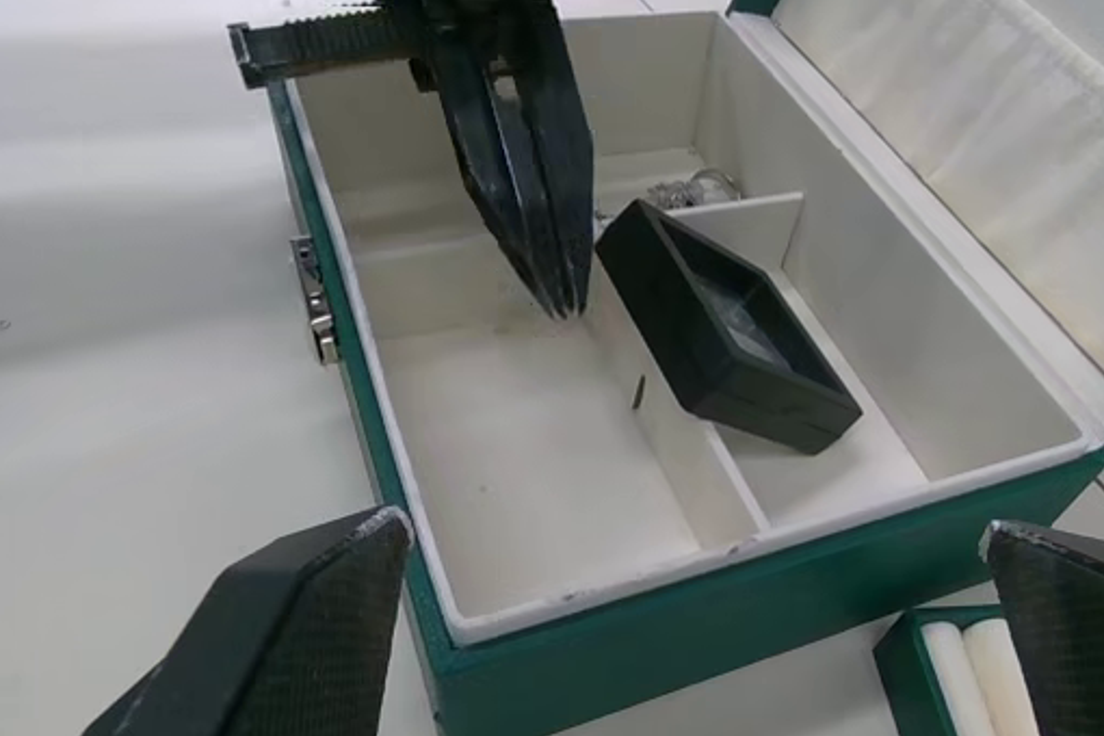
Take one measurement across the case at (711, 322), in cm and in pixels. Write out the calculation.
Real size: about 8.9 cm
Endpoints: (630, 207), (803, 453)
Apparent size = sqrt((803 - 630)^2 + (453 - 207)^2) = 301 px
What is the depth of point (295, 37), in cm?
21.4
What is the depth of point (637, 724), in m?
0.22
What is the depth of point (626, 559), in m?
0.24
